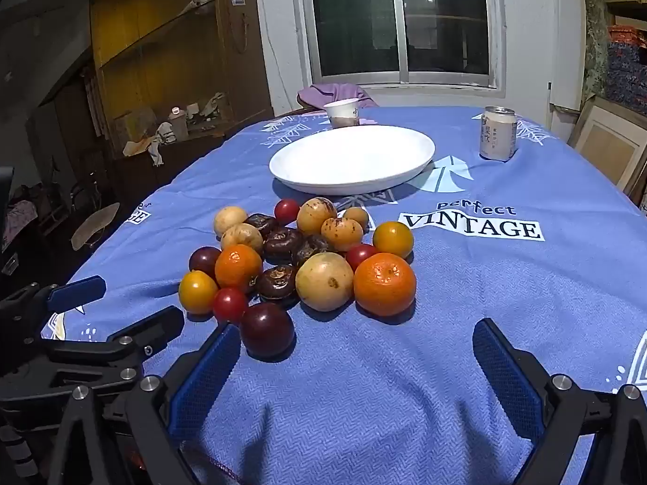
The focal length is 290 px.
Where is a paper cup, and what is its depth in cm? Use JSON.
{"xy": [342, 112], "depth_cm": 53.5}
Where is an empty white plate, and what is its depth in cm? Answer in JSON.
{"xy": [352, 158], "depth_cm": 47.6}
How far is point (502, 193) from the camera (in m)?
0.345
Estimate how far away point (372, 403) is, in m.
0.153
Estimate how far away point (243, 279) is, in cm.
22.9
